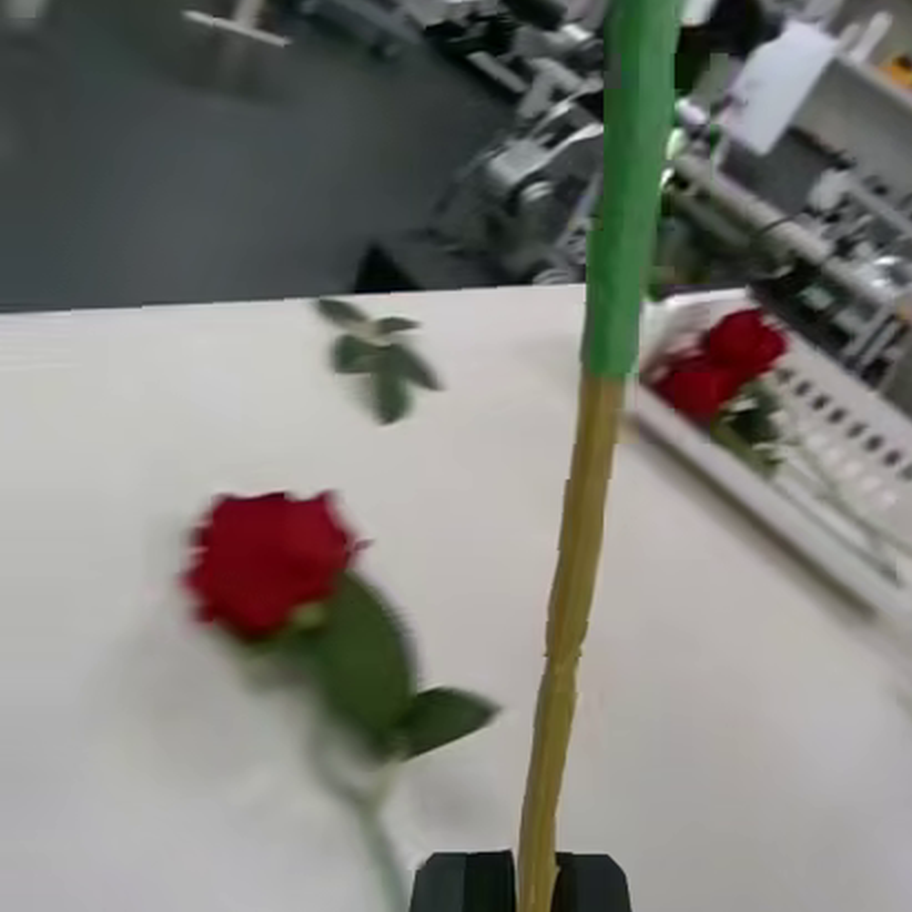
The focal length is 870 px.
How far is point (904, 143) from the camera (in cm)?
543.5
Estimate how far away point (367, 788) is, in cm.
37.9
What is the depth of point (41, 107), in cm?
261.9
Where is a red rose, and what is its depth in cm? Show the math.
Position in the image: (254, 569)
Edges: (196, 600), (332, 507)
Apparent size = √((332 - 196)² + (600 - 507)²) = 165 px
Actual size ≈ 7.1 cm
Depth = focal length · actual size / apparent size = 870 · 7.1 / 165 = 37.4 cm
